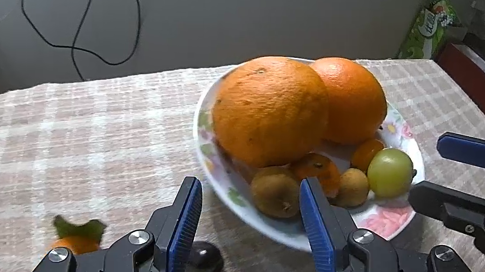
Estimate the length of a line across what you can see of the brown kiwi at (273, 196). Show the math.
Actual size ≈ 2.8 cm
Edge pixels: (273, 218), (275, 166)
Apparent size = √((275 − 273)² + (218 − 166)²) = 52 px
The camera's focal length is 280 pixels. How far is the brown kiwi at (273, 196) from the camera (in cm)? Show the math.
Distance = focal length × actual size ÷ apparent size = 280 × 2.8 ÷ 52 = 15.1 cm
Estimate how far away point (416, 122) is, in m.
0.279
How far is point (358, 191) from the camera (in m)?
0.171
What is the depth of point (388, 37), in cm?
78.3
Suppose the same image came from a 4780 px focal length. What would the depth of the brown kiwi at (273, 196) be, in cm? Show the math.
Distance = focal length × actual size ÷ apparent size = 4780 × 2.8 ÷ 52 = 257.4 cm
